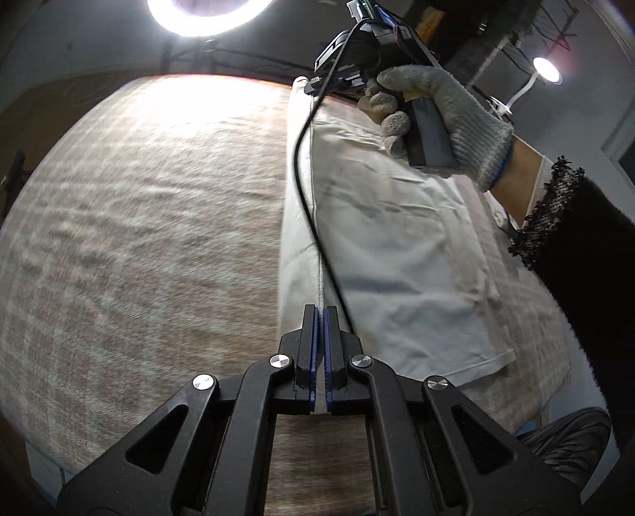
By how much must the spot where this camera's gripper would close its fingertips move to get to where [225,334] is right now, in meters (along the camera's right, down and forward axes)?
(-0.065, 0.024, 0.026)

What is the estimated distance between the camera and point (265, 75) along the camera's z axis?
0.704 metres

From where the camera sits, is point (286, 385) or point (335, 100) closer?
point (286, 385)

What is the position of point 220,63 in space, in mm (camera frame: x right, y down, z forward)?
(-367, -714, 666)

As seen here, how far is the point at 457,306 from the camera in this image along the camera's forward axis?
0.779 ft

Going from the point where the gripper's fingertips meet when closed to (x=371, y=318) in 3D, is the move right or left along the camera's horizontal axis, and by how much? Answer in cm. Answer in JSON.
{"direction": "right", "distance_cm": 4.7}

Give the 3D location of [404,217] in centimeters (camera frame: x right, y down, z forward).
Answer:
(11.1, -4.2, 29.4)

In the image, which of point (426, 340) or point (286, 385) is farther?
point (426, 340)

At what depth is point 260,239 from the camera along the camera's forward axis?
0.208 meters

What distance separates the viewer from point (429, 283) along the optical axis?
0.804 ft

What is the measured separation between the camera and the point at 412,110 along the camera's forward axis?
162mm

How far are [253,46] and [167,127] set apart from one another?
869 millimetres

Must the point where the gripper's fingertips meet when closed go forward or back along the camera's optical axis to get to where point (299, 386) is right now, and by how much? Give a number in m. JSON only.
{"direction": "back", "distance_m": 0.056}

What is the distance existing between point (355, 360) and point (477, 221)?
440 millimetres

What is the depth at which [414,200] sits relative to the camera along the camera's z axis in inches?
12.82

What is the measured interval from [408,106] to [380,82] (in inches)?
1.25

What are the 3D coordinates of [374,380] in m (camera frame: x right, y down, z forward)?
(0.019, 0.042, 0.069)

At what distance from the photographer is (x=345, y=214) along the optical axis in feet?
0.844

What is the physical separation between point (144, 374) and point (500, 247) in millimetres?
562

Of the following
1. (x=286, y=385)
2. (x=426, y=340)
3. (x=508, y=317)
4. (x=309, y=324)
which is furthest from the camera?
(x=508, y=317)

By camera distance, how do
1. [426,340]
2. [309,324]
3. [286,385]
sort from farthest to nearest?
[426,340] > [309,324] > [286,385]

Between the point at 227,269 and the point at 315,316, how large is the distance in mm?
97

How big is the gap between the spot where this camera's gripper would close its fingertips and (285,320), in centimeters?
4.5

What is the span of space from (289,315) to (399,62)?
22.2 cm

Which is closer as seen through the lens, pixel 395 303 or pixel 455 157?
pixel 455 157

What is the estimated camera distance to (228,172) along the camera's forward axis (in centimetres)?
24.1

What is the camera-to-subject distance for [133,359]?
4.78 inches
